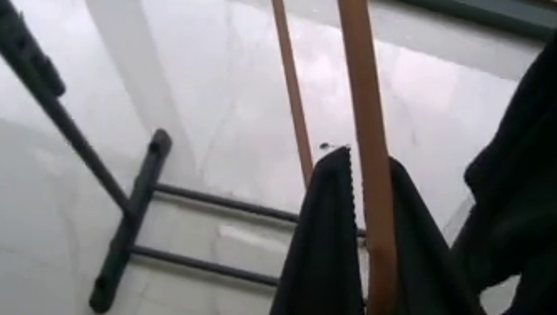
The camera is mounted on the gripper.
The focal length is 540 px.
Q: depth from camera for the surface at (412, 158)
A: 95.6 centimetres.
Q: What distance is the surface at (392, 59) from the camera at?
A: 105.9 centimetres.
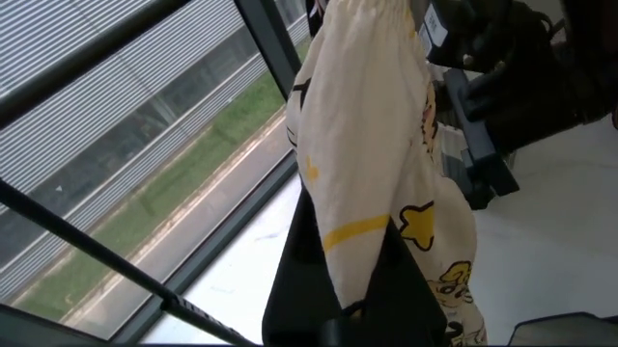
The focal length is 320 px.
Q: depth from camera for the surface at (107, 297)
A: 111.3 centimetres.
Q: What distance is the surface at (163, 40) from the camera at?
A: 99.0 centimetres.
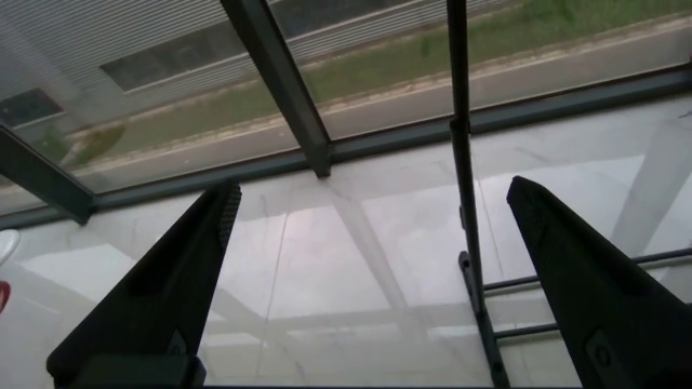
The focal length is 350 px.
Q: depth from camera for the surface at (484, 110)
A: 112.9 centimetres.
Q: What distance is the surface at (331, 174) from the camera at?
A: 121.8 centimetres.
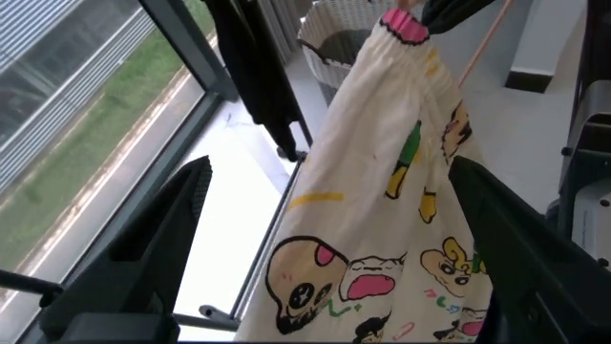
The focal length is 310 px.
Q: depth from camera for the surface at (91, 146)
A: 106.4 centimetres.
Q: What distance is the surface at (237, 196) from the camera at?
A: 110.7 centimetres.
